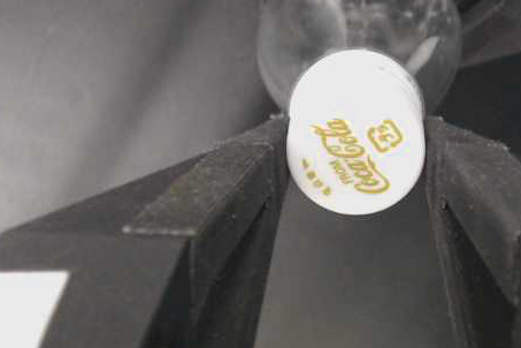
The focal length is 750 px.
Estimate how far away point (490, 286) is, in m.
0.12
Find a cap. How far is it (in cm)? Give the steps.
Location: (357, 134)
Opposite edges: (355, 48), (355, 214)
Apparent span = 214 − 48 = 166 px
True span ≈ 3.6 cm
Depth = focal length × true span / apparent span = 750 × 3.6 / 166 = 16.3 cm
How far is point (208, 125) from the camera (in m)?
0.35
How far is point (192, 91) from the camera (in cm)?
34.8
